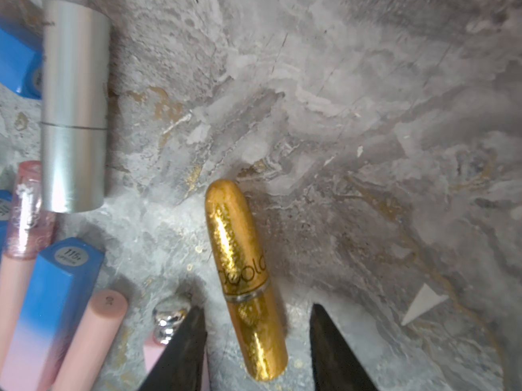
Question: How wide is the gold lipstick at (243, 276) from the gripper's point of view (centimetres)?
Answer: Just about 1.8cm.

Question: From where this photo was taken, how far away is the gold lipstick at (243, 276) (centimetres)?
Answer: Roughly 9.6cm from the viewpoint.

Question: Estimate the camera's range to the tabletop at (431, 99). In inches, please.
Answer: About 3.8in.

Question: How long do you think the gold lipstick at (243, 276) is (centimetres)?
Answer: Probably 7.3cm.

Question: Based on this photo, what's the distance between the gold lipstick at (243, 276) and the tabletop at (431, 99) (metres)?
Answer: 0.090m

